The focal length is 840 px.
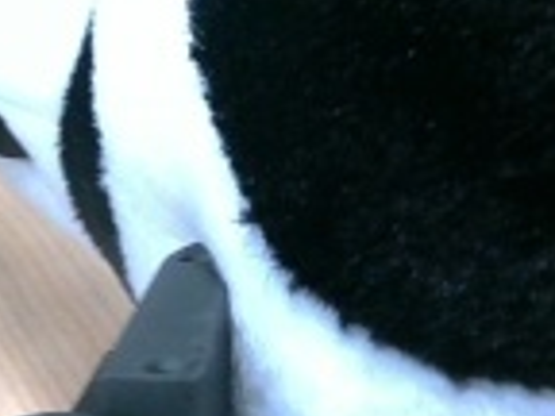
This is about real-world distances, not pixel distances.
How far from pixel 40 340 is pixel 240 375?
0.224 metres

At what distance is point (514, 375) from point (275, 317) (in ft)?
0.089

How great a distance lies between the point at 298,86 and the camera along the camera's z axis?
9.3 cm

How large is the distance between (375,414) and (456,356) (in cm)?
1.2

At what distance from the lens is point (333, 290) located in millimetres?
94

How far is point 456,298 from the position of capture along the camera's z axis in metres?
0.086

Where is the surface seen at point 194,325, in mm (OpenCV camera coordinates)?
(-8, 12, 82)

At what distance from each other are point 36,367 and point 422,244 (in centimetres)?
22.8

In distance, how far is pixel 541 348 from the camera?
85mm

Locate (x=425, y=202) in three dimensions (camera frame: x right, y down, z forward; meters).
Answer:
(0.016, -0.001, 0.087)

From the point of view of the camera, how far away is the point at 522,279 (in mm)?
84

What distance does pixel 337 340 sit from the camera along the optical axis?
9.5cm

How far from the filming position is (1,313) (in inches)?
12.39

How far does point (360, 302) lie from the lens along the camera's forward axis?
0.092 meters

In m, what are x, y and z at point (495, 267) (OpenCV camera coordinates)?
(0.023, 0.006, 0.085)

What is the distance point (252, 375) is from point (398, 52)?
1.47 inches

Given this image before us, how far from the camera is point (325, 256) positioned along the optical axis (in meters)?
0.094
